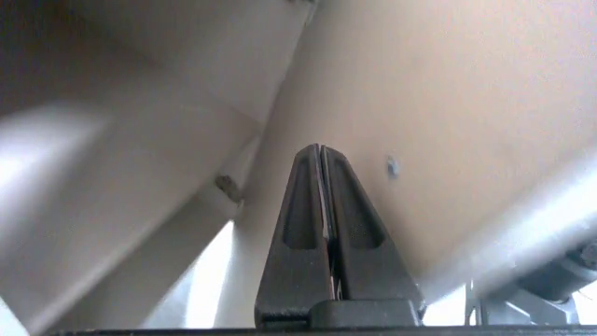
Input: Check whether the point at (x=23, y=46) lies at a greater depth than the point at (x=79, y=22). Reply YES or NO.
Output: NO
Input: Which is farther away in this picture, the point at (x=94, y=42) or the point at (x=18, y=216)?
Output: point at (x=94, y=42)
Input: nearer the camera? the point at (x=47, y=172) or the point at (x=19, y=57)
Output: point at (x=47, y=172)
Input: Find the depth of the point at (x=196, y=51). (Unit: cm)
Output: 48.8
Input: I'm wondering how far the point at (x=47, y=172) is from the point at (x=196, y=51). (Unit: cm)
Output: 27.5
